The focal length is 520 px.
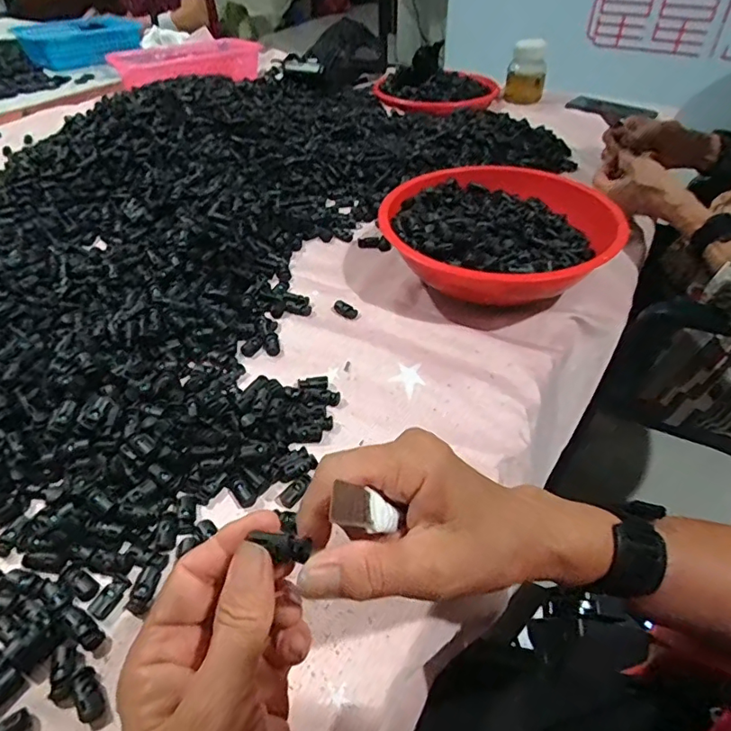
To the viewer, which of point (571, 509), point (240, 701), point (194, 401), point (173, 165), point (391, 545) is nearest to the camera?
point (240, 701)

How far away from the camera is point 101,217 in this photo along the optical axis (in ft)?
2.22

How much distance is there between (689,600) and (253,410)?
31.8 cm

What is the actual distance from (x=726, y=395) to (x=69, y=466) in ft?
2.21

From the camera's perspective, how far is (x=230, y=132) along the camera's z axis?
0.72 m

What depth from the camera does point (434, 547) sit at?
227 mm

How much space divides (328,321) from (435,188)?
211 mm

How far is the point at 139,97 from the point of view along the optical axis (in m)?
0.76

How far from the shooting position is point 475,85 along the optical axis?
999 millimetres

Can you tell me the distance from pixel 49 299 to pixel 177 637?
17.86 inches

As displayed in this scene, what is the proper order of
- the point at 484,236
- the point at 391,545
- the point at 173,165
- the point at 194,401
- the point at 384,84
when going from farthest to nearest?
the point at 384,84
the point at 173,165
the point at 484,236
the point at 194,401
the point at 391,545

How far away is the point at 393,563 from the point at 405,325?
1.070 feet

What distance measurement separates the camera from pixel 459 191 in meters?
0.62

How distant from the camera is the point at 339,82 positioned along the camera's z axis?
3.522 feet

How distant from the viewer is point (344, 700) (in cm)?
29.3

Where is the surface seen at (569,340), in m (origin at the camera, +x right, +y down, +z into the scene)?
(0.207, -0.025, 0.527)

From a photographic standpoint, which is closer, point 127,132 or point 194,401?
point 194,401

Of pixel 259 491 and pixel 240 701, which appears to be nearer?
pixel 240 701

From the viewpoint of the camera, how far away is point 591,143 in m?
0.82

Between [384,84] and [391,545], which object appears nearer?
[391,545]

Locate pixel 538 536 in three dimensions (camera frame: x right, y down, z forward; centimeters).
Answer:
(8.5, 8.3, 25.3)

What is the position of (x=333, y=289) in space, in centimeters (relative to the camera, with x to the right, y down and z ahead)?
(-3.5, -8.4, 57.3)

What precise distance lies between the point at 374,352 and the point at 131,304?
253 millimetres
